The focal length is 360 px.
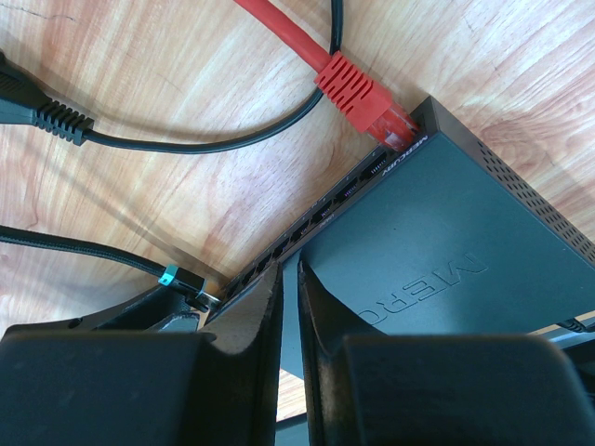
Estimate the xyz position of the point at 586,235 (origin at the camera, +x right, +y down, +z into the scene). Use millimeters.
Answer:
(116, 6, 141)

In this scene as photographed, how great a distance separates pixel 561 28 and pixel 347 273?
4.02 inches

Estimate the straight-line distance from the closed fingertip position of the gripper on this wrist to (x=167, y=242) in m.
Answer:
0.079

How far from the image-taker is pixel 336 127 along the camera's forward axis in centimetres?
13.1

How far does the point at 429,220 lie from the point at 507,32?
59 mm

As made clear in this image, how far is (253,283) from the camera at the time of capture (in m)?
0.164

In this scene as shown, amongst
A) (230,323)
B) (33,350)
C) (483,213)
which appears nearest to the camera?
(33,350)

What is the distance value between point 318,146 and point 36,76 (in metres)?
0.114

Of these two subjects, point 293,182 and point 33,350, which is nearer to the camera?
point 33,350

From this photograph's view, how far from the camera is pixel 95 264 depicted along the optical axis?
0.219m

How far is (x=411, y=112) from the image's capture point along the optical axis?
121 millimetres

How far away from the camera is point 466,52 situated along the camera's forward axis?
0.106m

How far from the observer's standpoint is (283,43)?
11.5 centimetres

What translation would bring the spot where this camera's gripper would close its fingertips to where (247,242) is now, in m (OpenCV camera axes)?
(-0.022, -0.010, 0.031)

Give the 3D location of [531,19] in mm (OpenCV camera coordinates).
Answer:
(66, -56, 98)

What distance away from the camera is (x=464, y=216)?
0.381ft

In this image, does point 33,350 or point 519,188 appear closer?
point 33,350

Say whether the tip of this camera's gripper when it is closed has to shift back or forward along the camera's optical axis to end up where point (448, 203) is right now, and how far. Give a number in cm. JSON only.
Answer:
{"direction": "back", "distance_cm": 3.5}

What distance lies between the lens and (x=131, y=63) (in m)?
0.128

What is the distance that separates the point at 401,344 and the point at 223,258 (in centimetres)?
16.6

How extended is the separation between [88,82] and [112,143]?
0.94 inches

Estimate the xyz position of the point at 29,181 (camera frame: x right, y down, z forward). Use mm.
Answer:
(-134, -20, 181)

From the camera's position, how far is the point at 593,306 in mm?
130

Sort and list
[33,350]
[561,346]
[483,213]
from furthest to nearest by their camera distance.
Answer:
[561,346] → [483,213] → [33,350]

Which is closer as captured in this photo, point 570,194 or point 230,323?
point 230,323

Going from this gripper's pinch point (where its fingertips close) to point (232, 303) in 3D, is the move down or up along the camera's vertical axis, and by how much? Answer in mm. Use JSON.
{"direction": "down", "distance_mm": 20}

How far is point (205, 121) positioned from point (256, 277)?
72 mm
